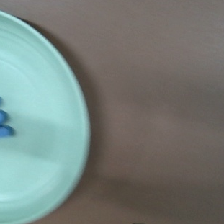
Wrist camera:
- Camera-to-green plate seen at 44,72 range? A rough figure will do. Don't use digits.
- twenty-three centimetres
- what's the real distance the spot at 28,155 to the green plate seen at 44,72
A rough figure will do. Don't use digits.
- eight centimetres
- For this image, is the spot at 33,200 less than 10 centimetres away from the camera? Return a boolean.
- false
- What's the length of the vector from the spot at 178,7 to the spot at 181,73? A rough figure will do. Don't use digits.
- five centimetres
